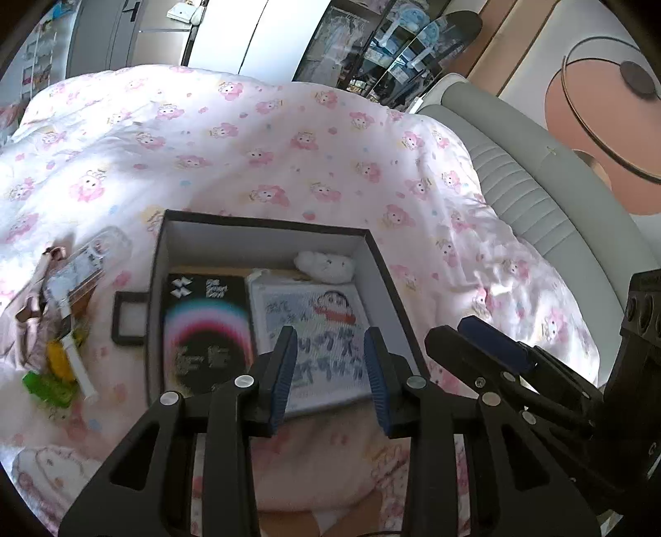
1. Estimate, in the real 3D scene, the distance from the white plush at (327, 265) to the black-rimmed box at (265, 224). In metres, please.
0.109 metres
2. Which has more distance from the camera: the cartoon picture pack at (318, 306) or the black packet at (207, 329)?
the cartoon picture pack
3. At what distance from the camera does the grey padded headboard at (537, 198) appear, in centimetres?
62.9 centimetres
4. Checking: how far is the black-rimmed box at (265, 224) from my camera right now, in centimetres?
31.6 centimetres
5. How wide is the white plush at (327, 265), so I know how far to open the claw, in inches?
1.7 inches
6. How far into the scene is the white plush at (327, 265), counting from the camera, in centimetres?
37.0 centimetres
